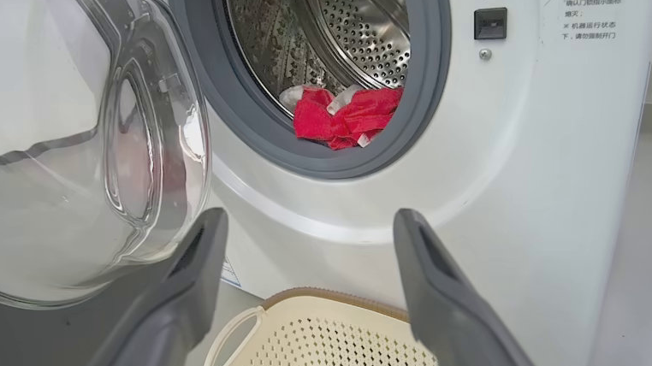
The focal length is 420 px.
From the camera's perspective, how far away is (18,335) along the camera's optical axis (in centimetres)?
26.4

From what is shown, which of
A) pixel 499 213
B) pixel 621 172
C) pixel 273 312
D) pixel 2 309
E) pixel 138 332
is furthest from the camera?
pixel 273 312

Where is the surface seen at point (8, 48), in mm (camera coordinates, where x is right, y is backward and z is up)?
(-202, -250, 86)

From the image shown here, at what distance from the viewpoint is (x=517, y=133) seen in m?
0.333

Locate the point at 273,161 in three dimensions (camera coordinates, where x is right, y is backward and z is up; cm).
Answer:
(-7.1, -54.3, 2.8)

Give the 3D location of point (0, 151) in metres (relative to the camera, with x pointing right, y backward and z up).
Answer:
(-0.204, -0.246, 0.020)

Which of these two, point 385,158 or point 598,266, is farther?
point 385,158

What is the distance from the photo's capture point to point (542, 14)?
0.912ft

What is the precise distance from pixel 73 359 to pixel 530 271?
0.392 m

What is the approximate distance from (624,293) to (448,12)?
0.569 m

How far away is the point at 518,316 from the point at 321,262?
24.3 cm

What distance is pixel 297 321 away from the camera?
59.6cm

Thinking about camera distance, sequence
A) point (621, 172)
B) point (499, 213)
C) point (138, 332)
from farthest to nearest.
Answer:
point (499, 213), point (621, 172), point (138, 332)

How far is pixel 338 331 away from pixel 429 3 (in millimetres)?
437

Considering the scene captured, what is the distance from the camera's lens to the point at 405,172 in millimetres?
435

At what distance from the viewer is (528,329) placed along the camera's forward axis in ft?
1.415

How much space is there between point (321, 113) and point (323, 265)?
0.204m

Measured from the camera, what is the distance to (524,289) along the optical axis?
40.6 centimetres

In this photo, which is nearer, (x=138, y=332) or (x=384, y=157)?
(x=138, y=332)

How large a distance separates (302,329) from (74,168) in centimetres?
41.1

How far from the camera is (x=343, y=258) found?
0.536 m

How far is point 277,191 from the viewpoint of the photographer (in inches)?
22.43

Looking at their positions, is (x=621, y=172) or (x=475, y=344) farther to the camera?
(x=621, y=172)
